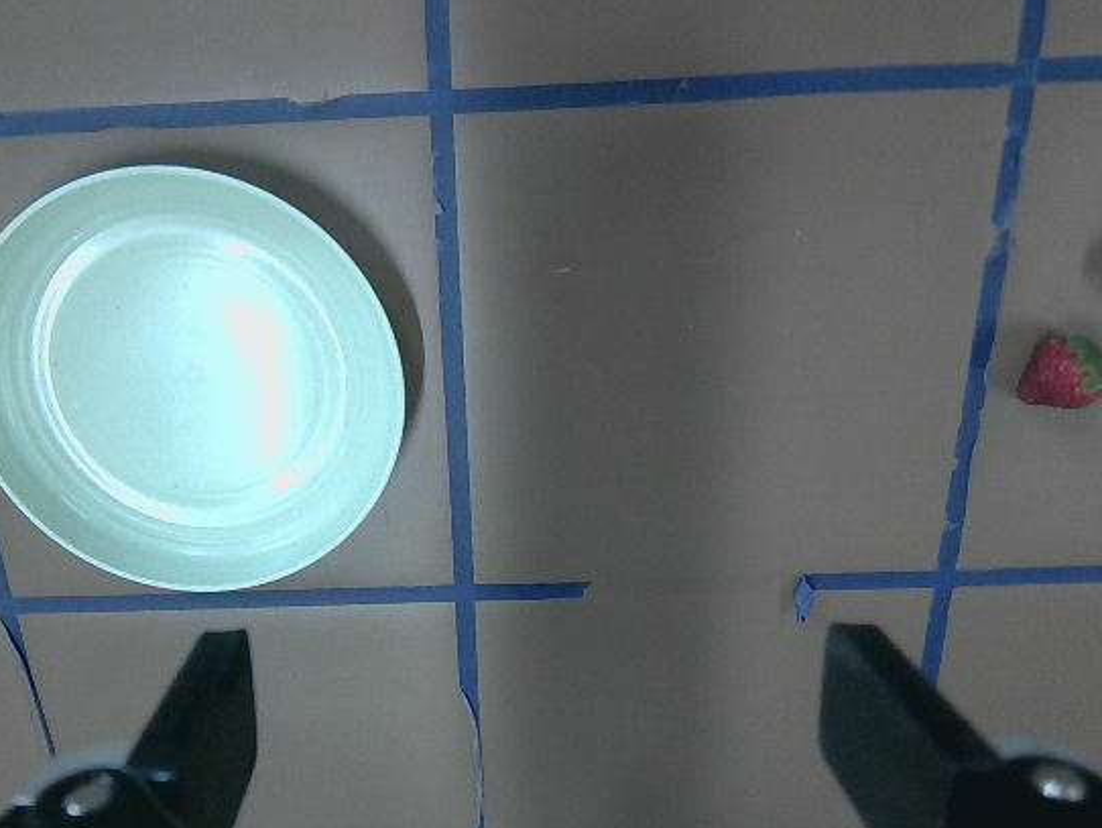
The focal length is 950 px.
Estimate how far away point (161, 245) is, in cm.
41.1
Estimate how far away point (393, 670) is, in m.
0.496
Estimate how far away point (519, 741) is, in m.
0.511
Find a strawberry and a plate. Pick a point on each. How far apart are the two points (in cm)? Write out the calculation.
Strawberry: at (1064, 373), depth ≈ 40.3 cm
Plate: at (181, 371), depth ≈ 43.3 cm
Difference in the image plane ≈ 38.4 cm
Depth difference = 43.3 − 40.3 = 3.0 cm
Total distance = √(difference in the image plane² + depth difference²) = √(38.4² + 3.0²) = 38.5 cm
